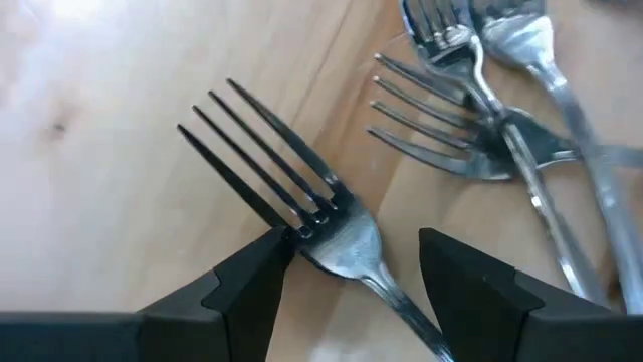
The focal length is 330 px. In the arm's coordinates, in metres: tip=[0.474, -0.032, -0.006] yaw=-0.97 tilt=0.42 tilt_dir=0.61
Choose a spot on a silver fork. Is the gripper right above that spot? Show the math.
Silver fork: pixel (336, 237)
Going straight down, the gripper lands at: (354, 240)
Error right in the picture ≈ -0.006 m
Error up in the picture ≈ 0.002 m
Picture right, in the arm's axes = (cos(yaw), sin(yaw)) = (cos(-0.97), sin(-0.97)) = (0.565, -0.825)
Picture up, in the arm's axes = (-sin(yaw), cos(yaw)) = (0.825, 0.565)
Move = error right × picture right + error up × picture up = -0.006 × (0.565, -0.825) + 0.002 × (0.825, 0.565) = (-0.002, 0.006) m
Goal = tip + move = (0.474, -0.032) + (-0.002, 0.006) = (0.472, -0.026) m
Length of the move = √((-0.002)² + 0.006²) = 0.006 m
Lined up (within 0.02 m)? 0.006 < 0.02, so yes
